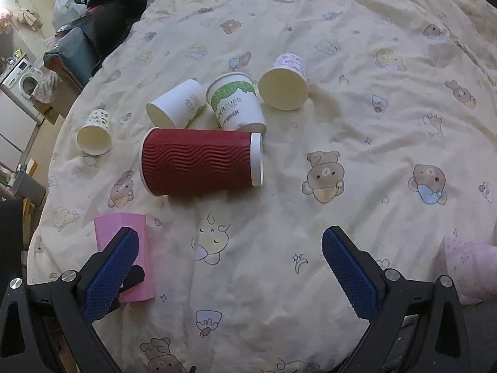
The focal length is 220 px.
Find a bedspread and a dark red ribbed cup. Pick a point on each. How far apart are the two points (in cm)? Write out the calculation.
Bedspread: pixel (366, 160), depth: about 22.8 cm
Dark red ribbed cup: pixel (199, 162), depth: about 22.7 cm
Gap in the image plane: about 19.2 cm
Depth gap = 22.8 - 22.7 = 0.1 cm
Distance = sqrt(gap in the image plane^2 + depth gap^2) = sqrt(19.2^2 + 0.1^2) = 19.2 cm
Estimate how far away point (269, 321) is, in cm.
17.0
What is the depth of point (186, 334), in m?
0.181
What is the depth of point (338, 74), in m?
0.303
